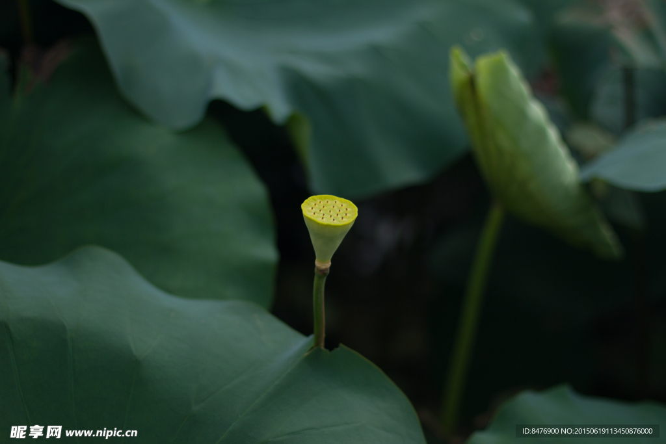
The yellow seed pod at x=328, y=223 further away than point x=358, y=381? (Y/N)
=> N
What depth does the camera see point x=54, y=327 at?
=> Approximately 49.6 cm
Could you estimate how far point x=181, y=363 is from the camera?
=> Approximately 50.4 cm
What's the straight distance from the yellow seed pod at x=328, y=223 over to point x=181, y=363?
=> Approximately 17.3 cm
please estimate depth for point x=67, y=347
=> Approximately 49.2 cm
